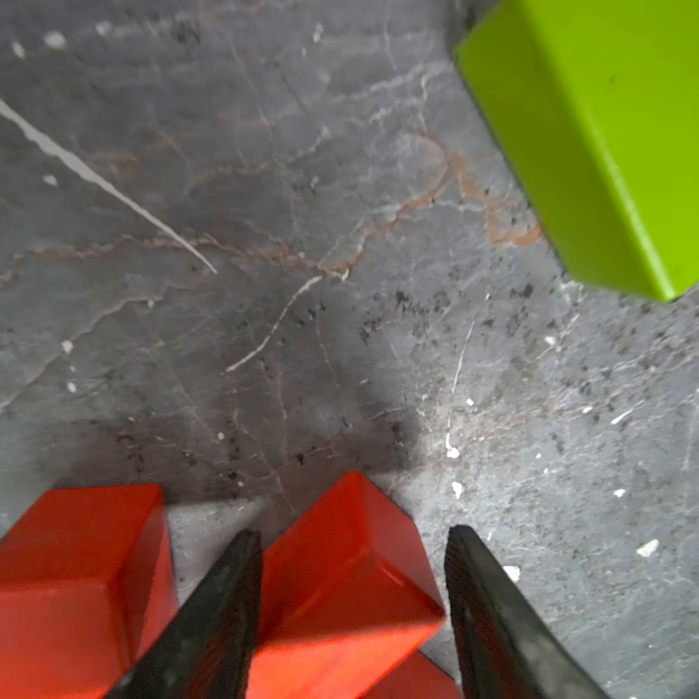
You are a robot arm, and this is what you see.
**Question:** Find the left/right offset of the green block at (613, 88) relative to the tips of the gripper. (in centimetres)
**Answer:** Right: 4.3 cm.

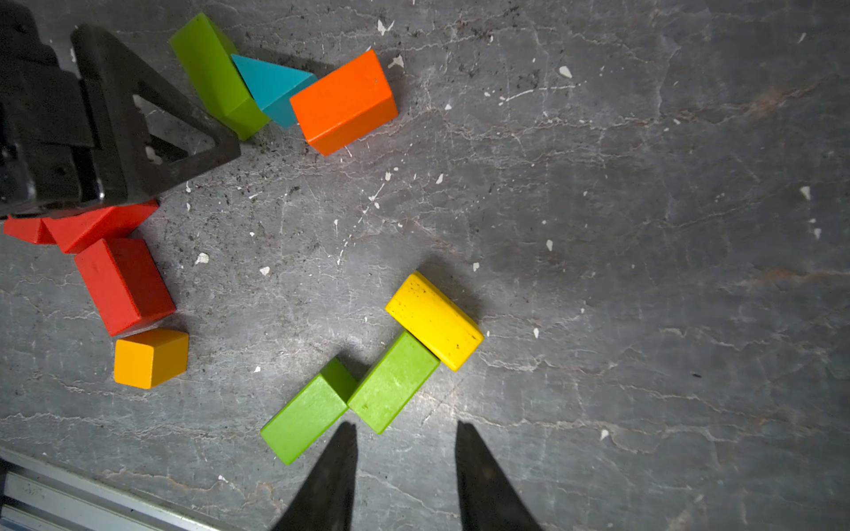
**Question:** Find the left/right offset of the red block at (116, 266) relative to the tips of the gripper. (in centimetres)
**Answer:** Left: 20.6 cm.

